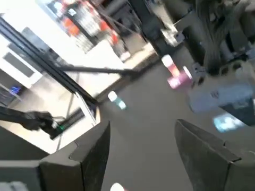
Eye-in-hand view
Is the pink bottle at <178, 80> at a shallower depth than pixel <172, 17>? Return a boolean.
false
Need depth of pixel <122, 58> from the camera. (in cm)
269.5 centimetres
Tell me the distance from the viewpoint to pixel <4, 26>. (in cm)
52.1 centimetres
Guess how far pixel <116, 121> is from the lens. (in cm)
57.0 centimetres
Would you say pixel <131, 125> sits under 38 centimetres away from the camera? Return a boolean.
false
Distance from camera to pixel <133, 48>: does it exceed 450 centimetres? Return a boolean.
false
